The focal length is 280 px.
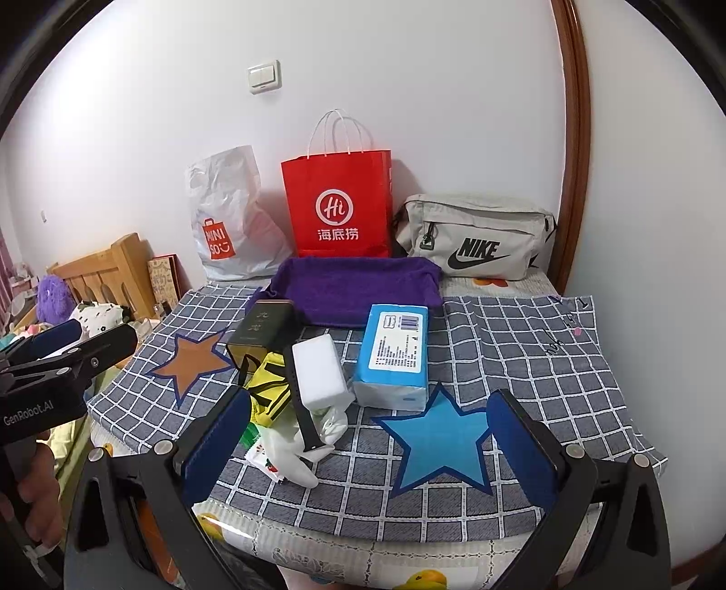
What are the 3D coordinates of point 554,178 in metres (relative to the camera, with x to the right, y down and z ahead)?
(0.497, -0.351, 0.568)

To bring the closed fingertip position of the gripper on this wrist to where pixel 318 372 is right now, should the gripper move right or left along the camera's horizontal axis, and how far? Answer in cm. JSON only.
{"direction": "left", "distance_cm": 5.7}

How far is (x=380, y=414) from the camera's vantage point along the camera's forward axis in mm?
343

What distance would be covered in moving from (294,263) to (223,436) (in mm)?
602

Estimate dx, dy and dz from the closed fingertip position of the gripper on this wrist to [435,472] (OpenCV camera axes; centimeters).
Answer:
(7.3, 14.4, 13.6)

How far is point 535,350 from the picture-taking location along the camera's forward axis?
1.307ft

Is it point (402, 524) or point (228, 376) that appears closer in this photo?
point (402, 524)

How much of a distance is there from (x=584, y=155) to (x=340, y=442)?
0.814 meters

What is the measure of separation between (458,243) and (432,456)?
438 millimetres

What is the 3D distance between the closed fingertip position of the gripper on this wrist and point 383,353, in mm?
227

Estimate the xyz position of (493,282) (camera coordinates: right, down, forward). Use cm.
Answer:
(28.4, -6.2, 59.3)

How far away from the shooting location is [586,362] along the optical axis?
0.360 metres

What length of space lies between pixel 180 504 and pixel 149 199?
1.102m

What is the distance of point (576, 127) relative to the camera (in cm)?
44.3

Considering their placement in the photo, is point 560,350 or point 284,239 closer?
point 560,350

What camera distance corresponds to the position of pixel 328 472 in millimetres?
280

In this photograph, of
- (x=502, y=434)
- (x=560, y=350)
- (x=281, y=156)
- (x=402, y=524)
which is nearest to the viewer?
(x=502, y=434)

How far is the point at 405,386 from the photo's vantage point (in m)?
0.316

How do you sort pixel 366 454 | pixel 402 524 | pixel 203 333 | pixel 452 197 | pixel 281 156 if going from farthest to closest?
1. pixel 281 156
2. pixel 452 197
3. pixel 203 333
4. pixel 366 454
5. pixel 402 524

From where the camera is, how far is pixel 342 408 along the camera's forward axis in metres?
0.315

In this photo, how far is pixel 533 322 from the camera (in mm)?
468

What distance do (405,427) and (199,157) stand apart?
876 mm

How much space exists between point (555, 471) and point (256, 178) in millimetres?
670

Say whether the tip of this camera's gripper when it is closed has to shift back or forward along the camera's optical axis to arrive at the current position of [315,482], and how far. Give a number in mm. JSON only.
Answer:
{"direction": "forward", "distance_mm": 130}

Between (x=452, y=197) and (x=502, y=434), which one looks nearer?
(x=502, y=434)

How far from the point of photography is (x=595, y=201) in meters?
0.487

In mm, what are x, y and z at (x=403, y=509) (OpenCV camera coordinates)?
(35, 206, 233)
